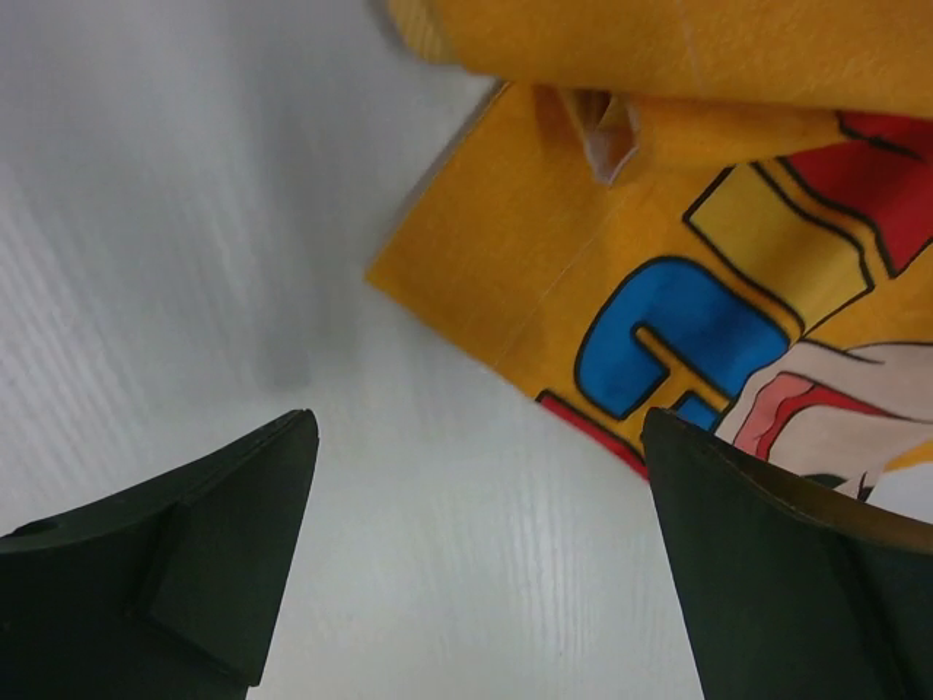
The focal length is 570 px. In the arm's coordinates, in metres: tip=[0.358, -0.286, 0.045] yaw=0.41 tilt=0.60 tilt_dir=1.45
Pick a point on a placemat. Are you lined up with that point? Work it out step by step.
Placemat: at (583, 292)
Going straight down, the gripper lands at: (455, 392)
Offset right in the picture ≈ 0.040 m
Offset up in the picture ≈ 0.027 m
Picture right, in the arm's axes = (cos(yaw), sin(yaw)) = (cos(0.41), sin(0.41)) = (0.917, 0.399)
Picture up, in the arm's axes = (-sin(yaw), cos(yaw)) = (-0.399, 0.917)
Move = offset right * picture right + offset up * picture up = 0.040 * (0.917, 0.399) + 0.027 * (-0.399, 0.917) = (0.026, 0.041) m
New position = tip + move = (0.358, -0.286) + (0.026, 0.041) = (0.384, -0.245) m
Distance to move = sqrt(0.026^2 + 0.041^2) = 0.049 m
Lined up (within 0.02 m)? 0.049 >= 0.02, so no
